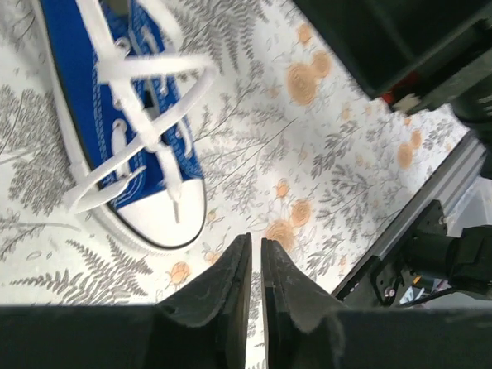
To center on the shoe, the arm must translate left.
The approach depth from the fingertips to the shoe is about 100 millimetres.
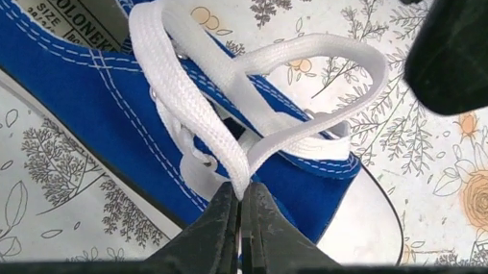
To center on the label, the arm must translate left.
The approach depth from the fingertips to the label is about 86 millimetres.
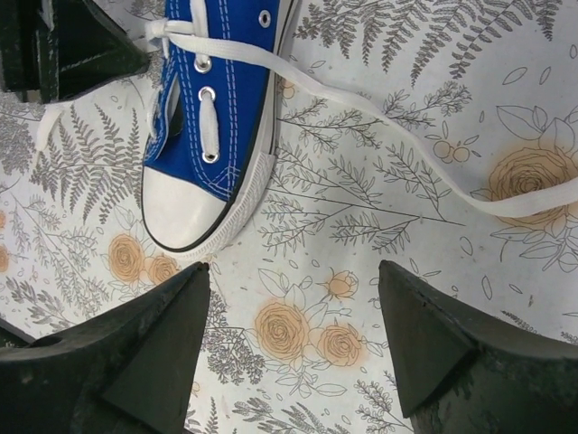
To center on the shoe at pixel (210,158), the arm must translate left.
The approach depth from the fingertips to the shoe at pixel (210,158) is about 92 millimetres.
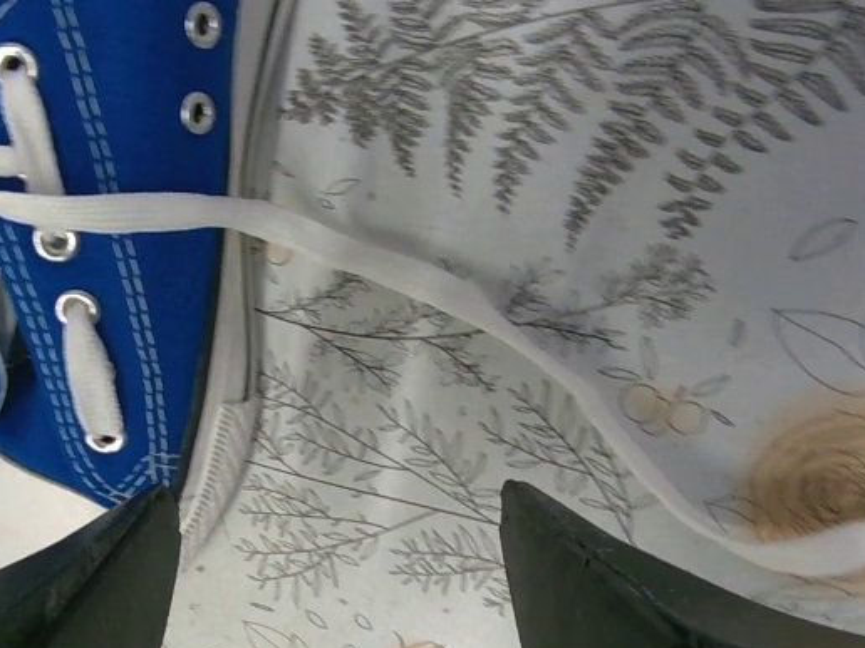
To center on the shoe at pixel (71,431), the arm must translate left.
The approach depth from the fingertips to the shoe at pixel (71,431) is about 30 millimetres.
